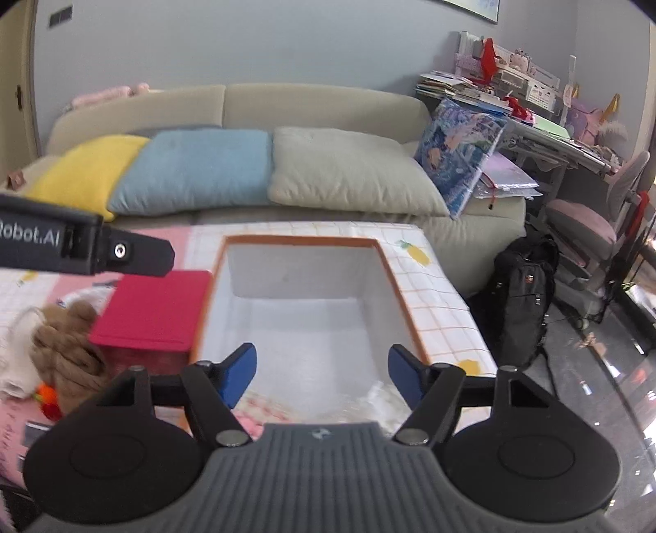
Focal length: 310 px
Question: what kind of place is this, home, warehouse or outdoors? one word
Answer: Home

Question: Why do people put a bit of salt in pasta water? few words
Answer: To season the pasta

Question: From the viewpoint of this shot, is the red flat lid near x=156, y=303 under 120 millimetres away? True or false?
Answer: false

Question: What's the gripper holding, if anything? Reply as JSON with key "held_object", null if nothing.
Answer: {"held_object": null}

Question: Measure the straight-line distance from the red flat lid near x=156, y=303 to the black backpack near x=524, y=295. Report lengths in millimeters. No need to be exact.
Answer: 887

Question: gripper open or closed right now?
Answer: Open, fingers spread apart

